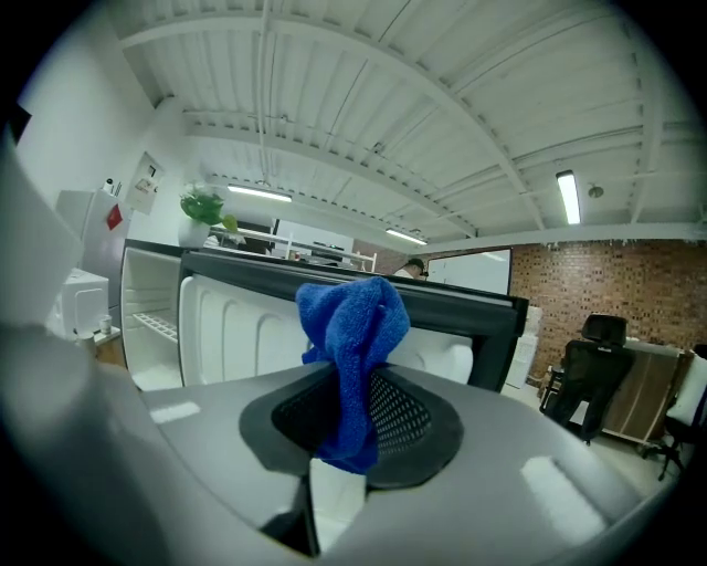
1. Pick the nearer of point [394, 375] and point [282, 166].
Point [394, 375]
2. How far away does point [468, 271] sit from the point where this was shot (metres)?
1.58 metres
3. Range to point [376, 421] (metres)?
0.09 metres
